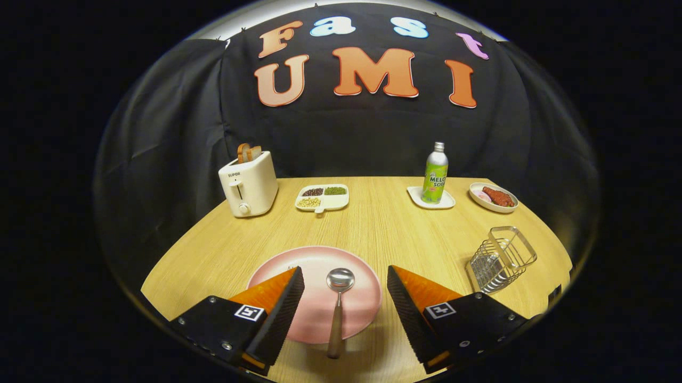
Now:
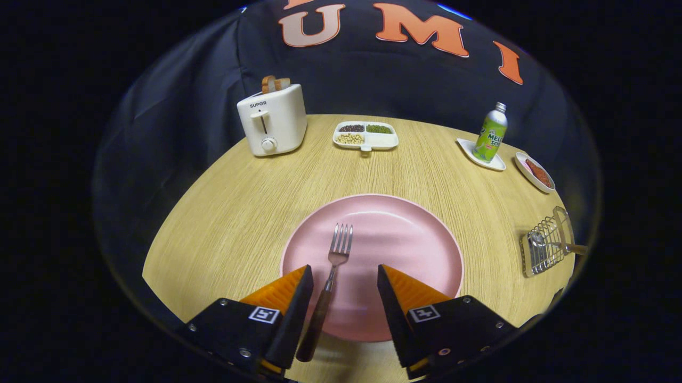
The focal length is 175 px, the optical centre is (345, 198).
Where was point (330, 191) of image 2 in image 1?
[288, 245]
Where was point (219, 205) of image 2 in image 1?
[207, 252]
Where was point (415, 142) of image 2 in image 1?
[366, 198]
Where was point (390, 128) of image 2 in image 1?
[345, 189]
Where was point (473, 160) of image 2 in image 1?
[419, 205]
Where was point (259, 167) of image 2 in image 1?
[238, 225]
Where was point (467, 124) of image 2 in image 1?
[421, 168]
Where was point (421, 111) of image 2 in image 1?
[378, 166]
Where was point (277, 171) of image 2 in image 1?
[251, 230]
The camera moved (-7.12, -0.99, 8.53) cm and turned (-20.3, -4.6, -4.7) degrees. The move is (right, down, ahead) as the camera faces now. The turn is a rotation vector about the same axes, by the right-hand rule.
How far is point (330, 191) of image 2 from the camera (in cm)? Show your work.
Match in image 1: (288, 245)
Lens distortion: too large to triangulate
Depth by eye ≈ 28.6 cm
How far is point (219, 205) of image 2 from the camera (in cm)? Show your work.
Match in image 1: (207, 252)
Lens distortion: too large to triangulate
Depth by eye ≈ 26.5 cm
